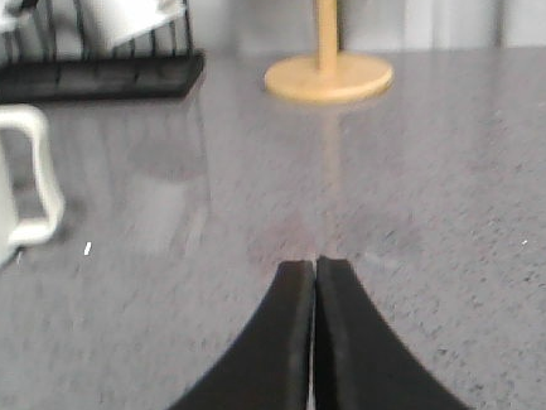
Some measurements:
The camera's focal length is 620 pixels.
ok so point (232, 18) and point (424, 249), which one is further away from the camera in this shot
point (232, 18)
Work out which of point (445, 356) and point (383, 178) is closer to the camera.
point (445, 356)
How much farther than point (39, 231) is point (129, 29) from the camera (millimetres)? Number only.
207
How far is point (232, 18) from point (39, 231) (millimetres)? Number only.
448
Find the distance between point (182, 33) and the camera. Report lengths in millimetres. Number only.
749
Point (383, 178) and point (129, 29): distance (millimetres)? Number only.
302
